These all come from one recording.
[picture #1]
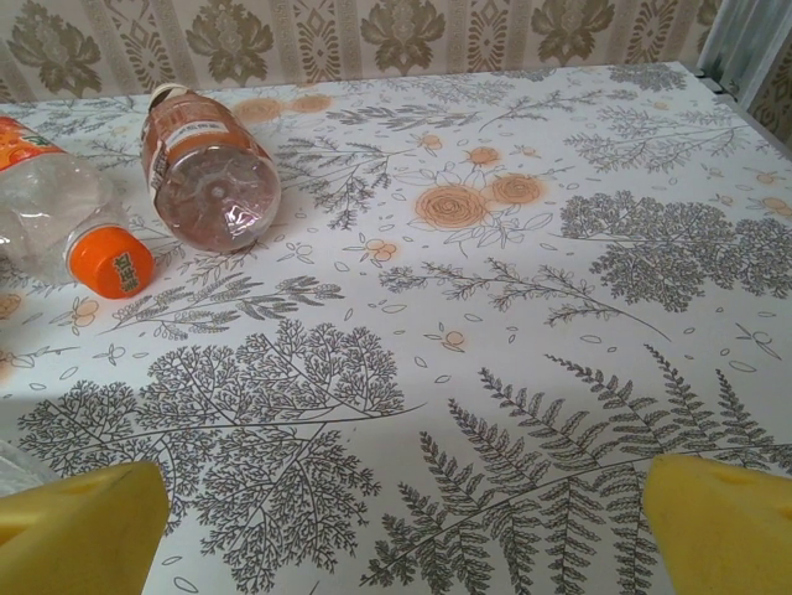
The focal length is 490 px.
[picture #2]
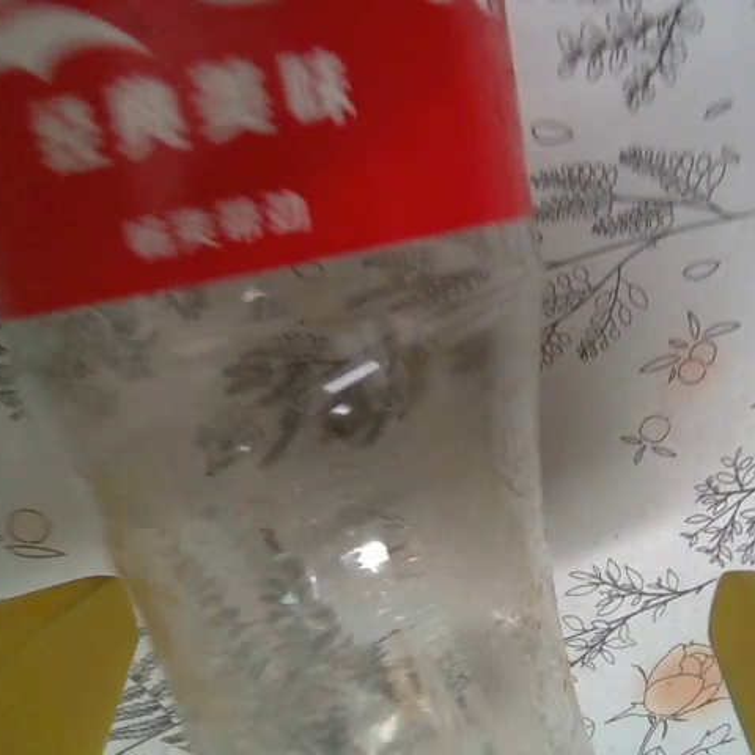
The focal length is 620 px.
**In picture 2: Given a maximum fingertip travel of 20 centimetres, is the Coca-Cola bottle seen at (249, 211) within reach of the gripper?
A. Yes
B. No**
A. Yes

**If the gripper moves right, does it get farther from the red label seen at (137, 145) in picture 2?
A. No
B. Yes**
B. Yes

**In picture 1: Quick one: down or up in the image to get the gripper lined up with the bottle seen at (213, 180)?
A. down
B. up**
B. up

